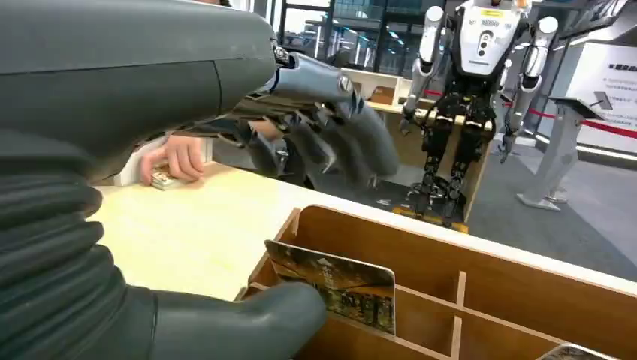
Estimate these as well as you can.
1. Please verify whether the lens is less than 6 cm from the spot at pixel x=505, y=292. Yes or no?
no
2. Quick check: how far is the spot at pixel x=538, y=316 from the spot at pixel x=409, y=301, in centimetres?
6.3 cm
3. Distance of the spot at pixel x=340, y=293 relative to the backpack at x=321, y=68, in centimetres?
not found
